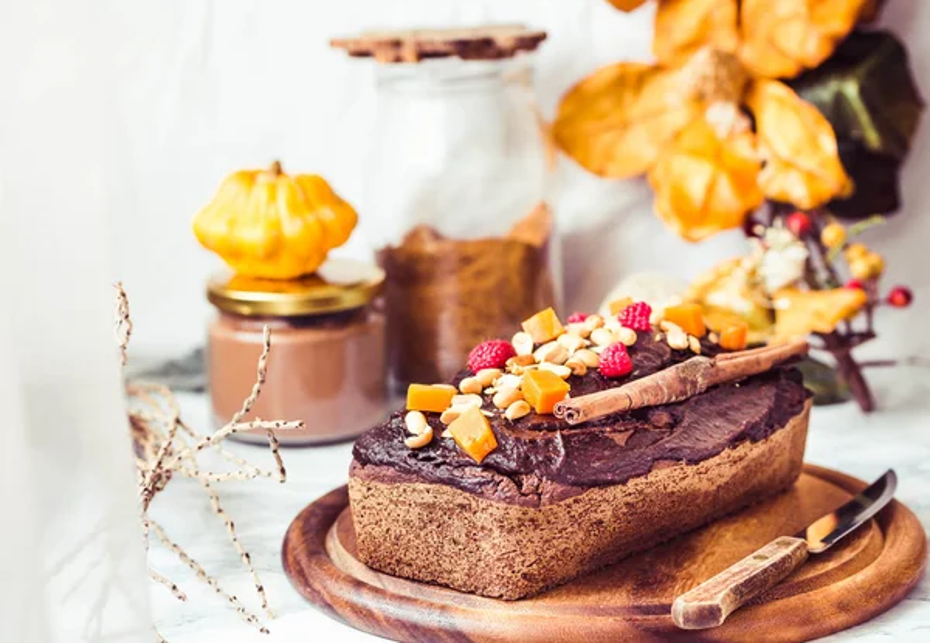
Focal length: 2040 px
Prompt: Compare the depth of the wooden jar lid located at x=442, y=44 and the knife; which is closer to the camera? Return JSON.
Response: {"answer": "knife"}

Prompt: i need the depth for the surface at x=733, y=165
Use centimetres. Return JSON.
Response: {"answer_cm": 110.6}

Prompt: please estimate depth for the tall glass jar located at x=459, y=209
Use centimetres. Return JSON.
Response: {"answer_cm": 111.7}

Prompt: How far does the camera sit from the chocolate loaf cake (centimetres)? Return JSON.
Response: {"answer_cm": 82.8}

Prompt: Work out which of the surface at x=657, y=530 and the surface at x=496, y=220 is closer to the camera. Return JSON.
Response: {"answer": "surface at x=657, y=530"}

